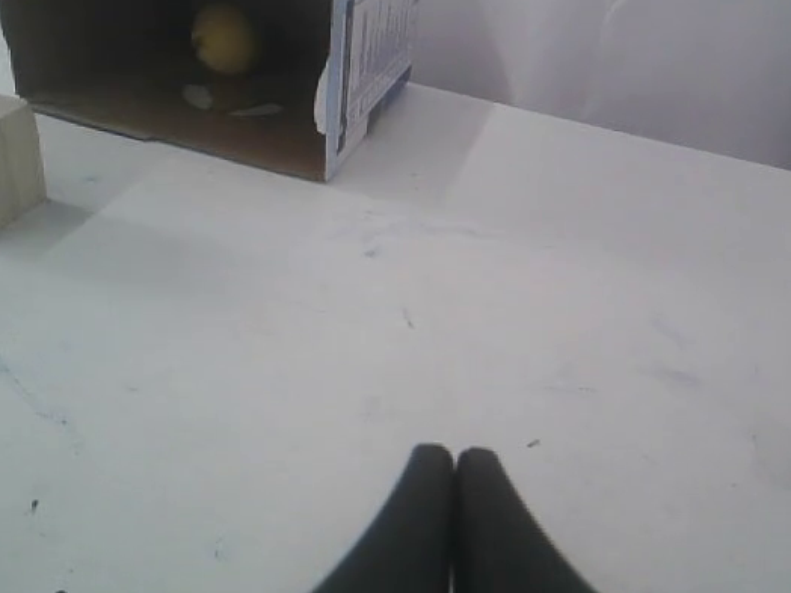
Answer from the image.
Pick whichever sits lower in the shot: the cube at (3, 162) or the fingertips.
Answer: The fingertips are lower in the shot.
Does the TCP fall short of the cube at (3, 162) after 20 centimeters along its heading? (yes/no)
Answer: yes
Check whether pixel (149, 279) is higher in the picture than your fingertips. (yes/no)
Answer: Yes.
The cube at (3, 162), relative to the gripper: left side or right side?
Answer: Left, judging by the image.
